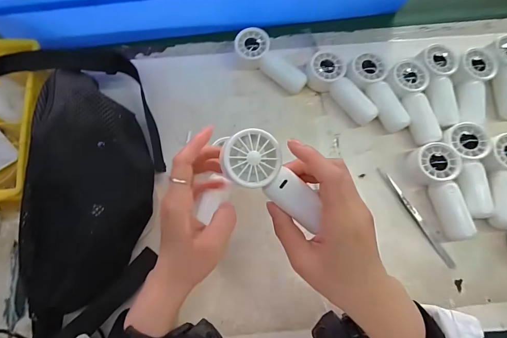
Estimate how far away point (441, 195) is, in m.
0.344
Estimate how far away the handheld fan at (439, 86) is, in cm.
40.4
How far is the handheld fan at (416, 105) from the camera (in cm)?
39.8
